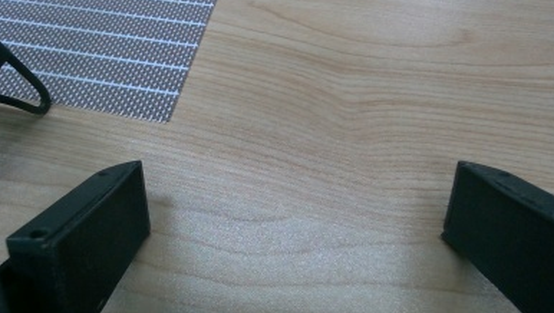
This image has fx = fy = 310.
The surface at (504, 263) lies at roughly seven centimetres from the camera.
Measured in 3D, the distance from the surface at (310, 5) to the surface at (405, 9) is four centimetres.
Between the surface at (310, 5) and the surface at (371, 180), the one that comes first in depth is the surface at (371, 180).
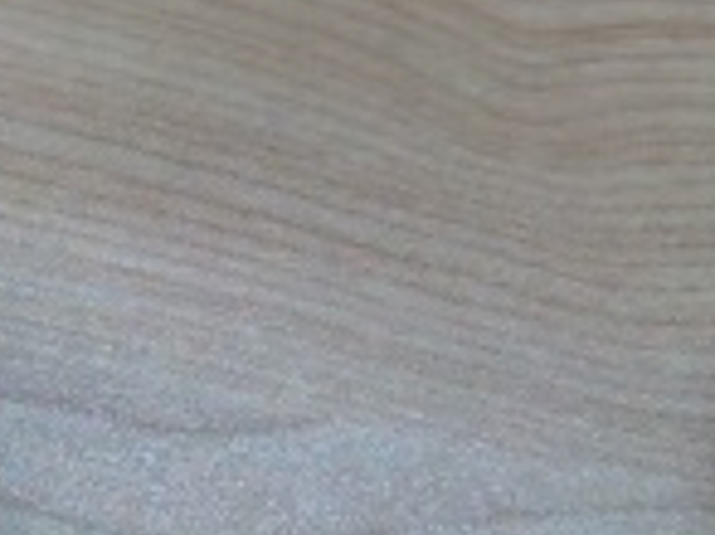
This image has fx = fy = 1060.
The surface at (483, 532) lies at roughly ten centimetres from the camera.
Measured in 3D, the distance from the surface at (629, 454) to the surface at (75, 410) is five centimetres.
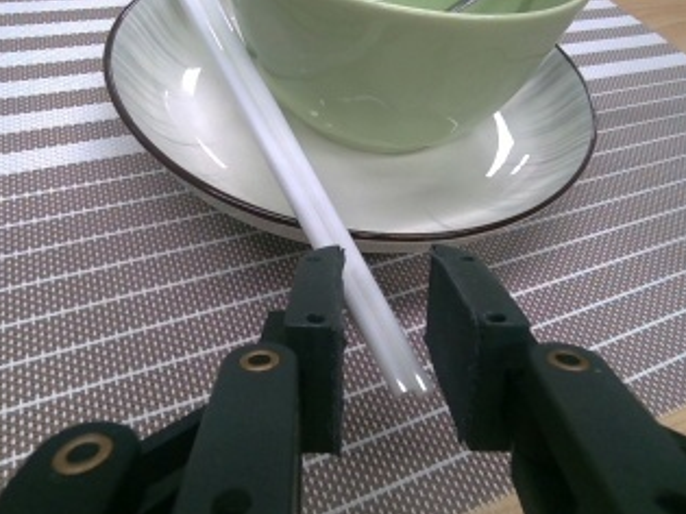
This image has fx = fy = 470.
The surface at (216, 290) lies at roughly fifteen centimetres from the camera.
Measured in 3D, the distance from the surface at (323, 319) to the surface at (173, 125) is thirteen centimetres.
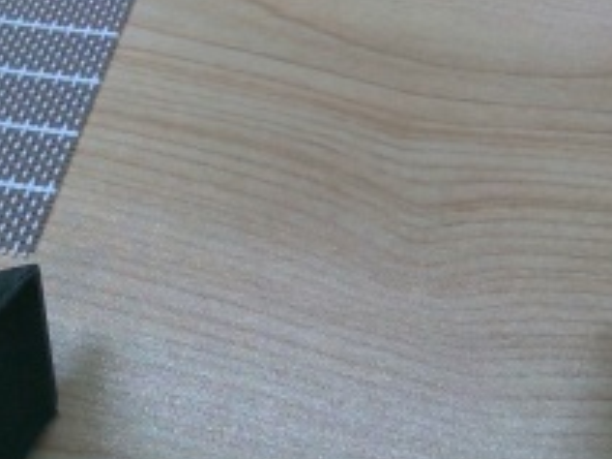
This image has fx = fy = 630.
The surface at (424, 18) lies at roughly thirteen centimetres from the camera.
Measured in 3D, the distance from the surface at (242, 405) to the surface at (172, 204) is four centimetres.
